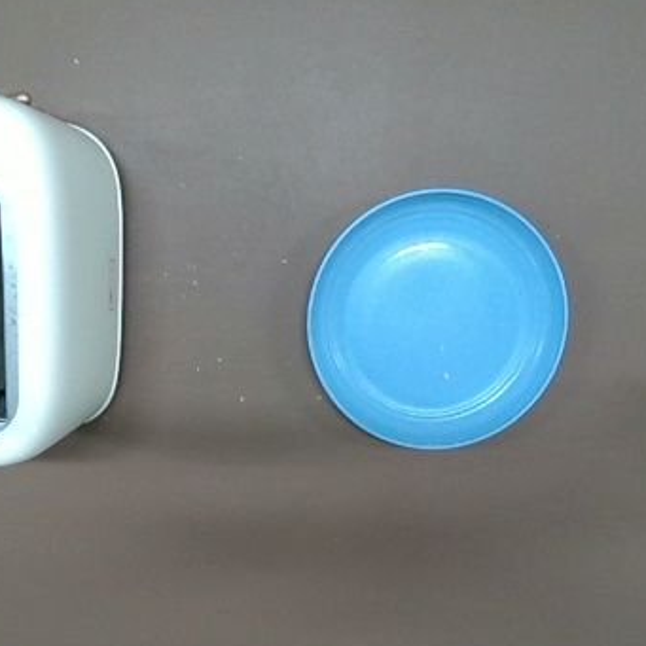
Do you know how wide the blue plate is? (in mm) About 200 mm, judging by the image.
Camera-to-blue plate range? (in mm) Estimated at 577 mm.
The toaster at (40, 269) is how far from the blue plate at (438, 317)? (in mm) It comes to 304 mm.
